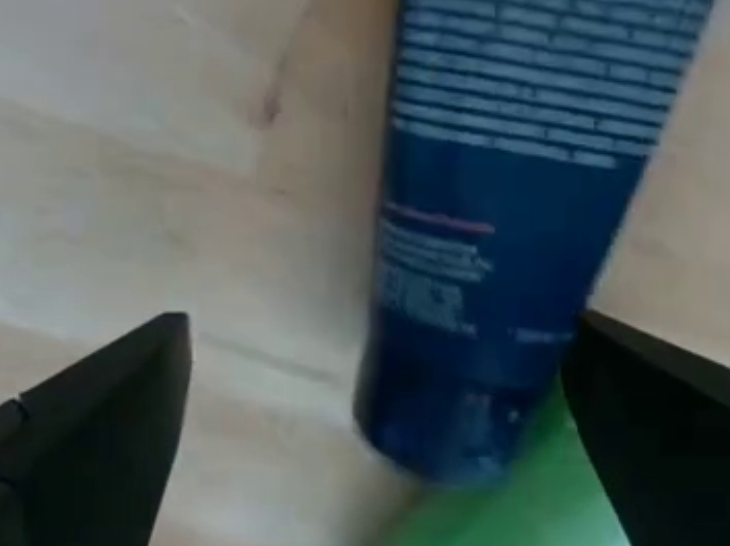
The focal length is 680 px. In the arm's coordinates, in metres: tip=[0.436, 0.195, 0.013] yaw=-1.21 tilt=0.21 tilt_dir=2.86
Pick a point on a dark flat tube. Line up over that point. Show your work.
Dark flat tube: at (537, 132)
Going straight down, the gripper lands at: (391, 348)
Offset right in the picture ≈ 0.016 m
Offset up in the picture ≈ 0.040 m
Picture right, in the arm's axes = (cos(yaw), sin(yaw)) = (cos(-1.21), sin(-1.21)) = (0.353, -0.936)
Picture up, in the arm's axes = (-sin(yaw), cos(yaw)) = (0.936, 0.353)
Move = offset right × picture right + offset up × picture up = 0.016 × (0.353, -0.936) + 0.040 × (0.936, 0.353) = (0.043, -0.001) m
New position = tip + move = (0.436, 0.195) + (0.043, -0.001) = (0.479, 0.194) m
Length of the move = √(0.043² + (-0.001)²) = 0.043 m
Already lined up (within 0.02 m)? 0.043 ≥ 0.02, so no
